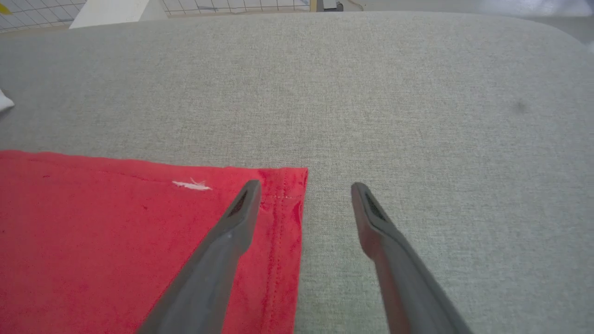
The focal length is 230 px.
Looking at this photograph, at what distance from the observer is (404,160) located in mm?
161

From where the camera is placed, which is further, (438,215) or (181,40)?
(181,40)

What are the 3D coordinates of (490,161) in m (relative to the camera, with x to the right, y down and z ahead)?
(0.137, -0.003, 0.160)

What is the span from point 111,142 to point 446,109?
0.27m

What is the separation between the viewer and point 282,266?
5.23 inches

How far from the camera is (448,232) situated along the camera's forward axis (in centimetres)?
14.0

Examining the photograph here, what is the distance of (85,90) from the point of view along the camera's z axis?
0.665 feet

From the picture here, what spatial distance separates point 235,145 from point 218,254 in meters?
0.11

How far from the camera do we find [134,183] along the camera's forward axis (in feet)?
0.51

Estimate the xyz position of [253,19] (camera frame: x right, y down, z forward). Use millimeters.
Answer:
(-48, -158, 246)

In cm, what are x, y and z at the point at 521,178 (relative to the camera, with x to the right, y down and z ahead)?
(15.5, 0.9, 15.4)

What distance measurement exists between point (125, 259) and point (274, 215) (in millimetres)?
94

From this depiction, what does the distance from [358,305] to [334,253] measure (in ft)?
0.10

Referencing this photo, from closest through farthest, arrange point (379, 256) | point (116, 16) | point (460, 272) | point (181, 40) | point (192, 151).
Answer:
point (379, 256) < point (460, 272) < point (192, 151) < point (181, 40) < point (116, 16)

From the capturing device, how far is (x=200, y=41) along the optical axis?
23.2 cm

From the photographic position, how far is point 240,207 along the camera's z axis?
0.09 metres

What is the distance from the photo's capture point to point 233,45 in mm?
225

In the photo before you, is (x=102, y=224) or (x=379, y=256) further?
(x=102, y=224)

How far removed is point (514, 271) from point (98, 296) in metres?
0.25

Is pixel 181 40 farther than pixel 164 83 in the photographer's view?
Yes

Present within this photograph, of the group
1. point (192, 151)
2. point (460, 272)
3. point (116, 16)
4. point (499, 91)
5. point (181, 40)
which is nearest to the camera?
point (460, 272)

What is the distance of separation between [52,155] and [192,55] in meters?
0.14

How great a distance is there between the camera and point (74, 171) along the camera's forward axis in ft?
0.52
